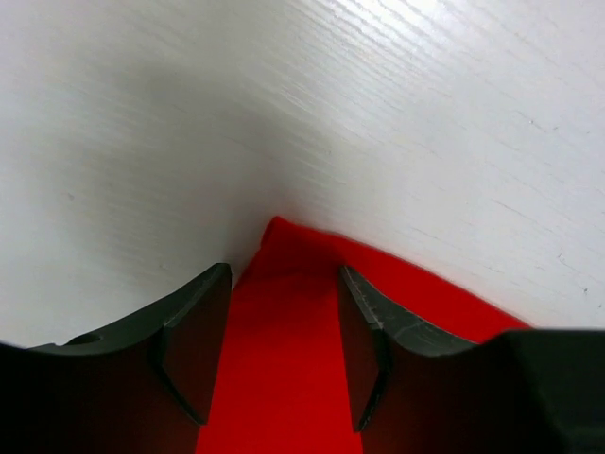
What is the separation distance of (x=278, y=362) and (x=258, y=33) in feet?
0.46

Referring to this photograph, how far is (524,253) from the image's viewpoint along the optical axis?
0.534 feet

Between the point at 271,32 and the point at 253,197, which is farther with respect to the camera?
the point at 253,197

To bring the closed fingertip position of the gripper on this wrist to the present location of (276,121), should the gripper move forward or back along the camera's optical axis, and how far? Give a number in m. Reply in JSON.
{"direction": "back", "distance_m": 0.029}

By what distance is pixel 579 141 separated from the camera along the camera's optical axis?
13.7 centimetres

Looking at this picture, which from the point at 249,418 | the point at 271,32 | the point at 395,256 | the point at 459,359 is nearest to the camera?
the point at 459,359

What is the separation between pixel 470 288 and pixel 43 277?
7.13 inches

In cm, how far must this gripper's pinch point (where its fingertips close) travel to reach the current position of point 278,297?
1.5

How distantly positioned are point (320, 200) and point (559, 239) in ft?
0.36

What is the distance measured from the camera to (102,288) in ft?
0.49

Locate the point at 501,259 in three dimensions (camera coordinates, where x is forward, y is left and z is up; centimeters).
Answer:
(16.3, -9.1, -1.3)

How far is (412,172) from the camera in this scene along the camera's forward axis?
0.14 m

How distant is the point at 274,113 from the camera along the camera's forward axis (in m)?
0.12

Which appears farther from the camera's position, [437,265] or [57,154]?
[437,265]

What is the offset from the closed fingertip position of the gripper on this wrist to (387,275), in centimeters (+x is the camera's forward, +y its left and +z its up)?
(1.0, -4.5, -0.3)

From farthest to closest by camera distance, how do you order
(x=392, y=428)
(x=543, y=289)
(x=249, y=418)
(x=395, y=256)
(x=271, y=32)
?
(x=249, y=418), (x=543, y=289), (x=395, y=256), (x=271, y=32), (x=392, y=428)

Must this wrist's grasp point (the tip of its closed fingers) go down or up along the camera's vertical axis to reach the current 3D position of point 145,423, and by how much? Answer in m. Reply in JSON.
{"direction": "down", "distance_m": 0.020}

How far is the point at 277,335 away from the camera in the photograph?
169mm

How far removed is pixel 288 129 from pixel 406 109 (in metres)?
0.04

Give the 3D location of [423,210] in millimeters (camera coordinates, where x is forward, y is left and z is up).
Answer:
(145, -50, 8)

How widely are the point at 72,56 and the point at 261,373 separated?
0.491ft

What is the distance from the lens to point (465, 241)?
155mm

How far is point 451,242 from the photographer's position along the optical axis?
0.15 m

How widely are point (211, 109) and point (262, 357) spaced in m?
0.12

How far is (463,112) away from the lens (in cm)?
12.6

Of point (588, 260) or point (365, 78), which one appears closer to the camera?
point (365, 78)

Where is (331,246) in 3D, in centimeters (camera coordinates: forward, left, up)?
(14.8, -1.4, -0.6)
